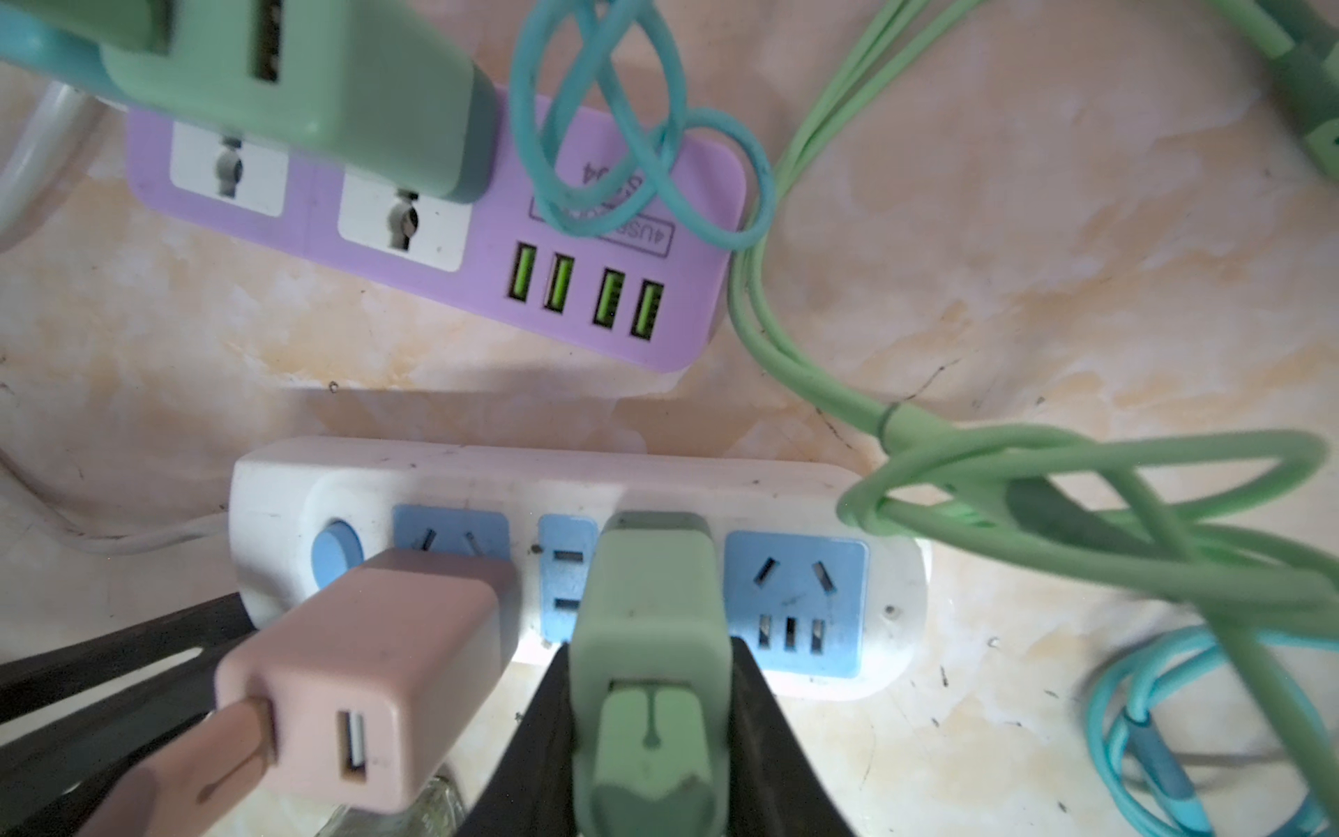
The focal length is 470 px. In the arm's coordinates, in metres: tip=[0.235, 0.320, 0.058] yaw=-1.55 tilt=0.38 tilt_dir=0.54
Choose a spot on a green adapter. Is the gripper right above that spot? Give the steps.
Green adapter: pixel (341, 79)
Spot straight below the gripper: (645, 665)
Offset right in the image ≈ -0.038 m
Offset up in the image ≈ 0.096 m
Image right, in the arm's axes = (cos(yaw), sin(yaw)) = (cos(-1.55), sin(-1.55)) = (0.021, -1.000)
Image up, in the arm's axes = (-sin(yaw), cos(yaw)) = (1.000, 0.021)
Move = offset right × image right + offset up × image up = -0.038 × (0.021, -1.000) + 0.096 × (1.000, 0.021) = (0.095, 0.040) m
Goal = tip + move = (0.235, 0.320) + (0.095, 0.040) = (0.330, 0.360) m
Distance to move = √(0.095² + 0.040²) = 0.103 m
Lined up (within 0.02 m)? 0.103 ≥ 0.02, so no
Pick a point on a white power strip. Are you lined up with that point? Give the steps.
White power strip: pixel (304, 483)
Spot straight below the gripper: (645, 665)
Offset right in the image ≈ -0.101 m
Offset up in the image ≈ 0.023 m
Image right, in the arm's axes = (cos(yaw), sin(yaw)) = (cos(-1.55), sin(-1.55)) = (0.021, -1.000)
Image up, in the arm's axes = (-sin(yaw), cos(yaw)) = (1.000, 0.021)
Move = offset right × image right + offset up × image up = -0.101 × (0.021, -1.000) + 0.023 × (1.000, 0.021) = (0.021, 0.101) m
Goal = tip + move = (0.235, 0.320) + (0.021, 0.101) = (0.256, 0.421) m
Distance to move = √(0.021² + 0.101²) = 0.103 m
Lined up (within 0.02 m)? 0.103 ≥ 0.02, so no
